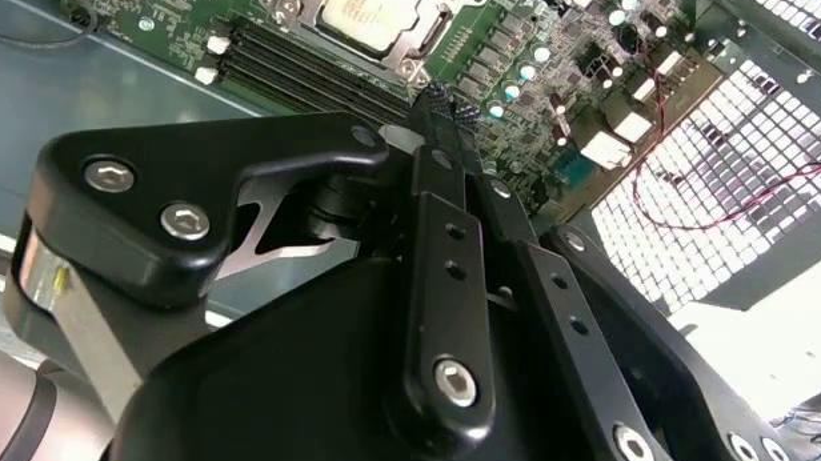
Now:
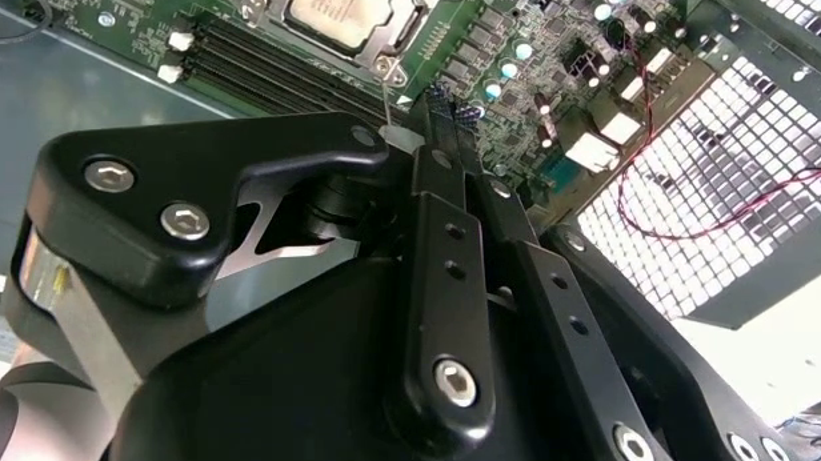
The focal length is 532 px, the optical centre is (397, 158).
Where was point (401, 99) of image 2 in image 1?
hidden
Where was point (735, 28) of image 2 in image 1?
[741, 33]
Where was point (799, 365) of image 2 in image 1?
[799, 357]
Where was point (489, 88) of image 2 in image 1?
[508, 89]
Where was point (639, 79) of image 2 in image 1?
[650, 80]
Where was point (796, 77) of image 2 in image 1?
[799, 80]
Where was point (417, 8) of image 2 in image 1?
[442, 14]
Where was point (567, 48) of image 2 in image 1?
[582, 52]
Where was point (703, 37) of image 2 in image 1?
[711, 42]
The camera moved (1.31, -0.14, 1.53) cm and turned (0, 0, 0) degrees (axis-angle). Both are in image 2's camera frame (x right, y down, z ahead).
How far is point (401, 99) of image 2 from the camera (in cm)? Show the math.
In image 1: hidden, so can't triangulate
Estimated depth ≈ 29.1 cm
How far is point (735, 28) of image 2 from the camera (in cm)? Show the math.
In image 1: (741, 33)
Lens distortion: small
Corrected for the turn = (741, 33) rotated by (0, 0, 0) degrees = (741, 33)
Parallax in x = 741 - 735 = 6 px, too small to triangulate
Estimated depth ≈ 24.1 cm
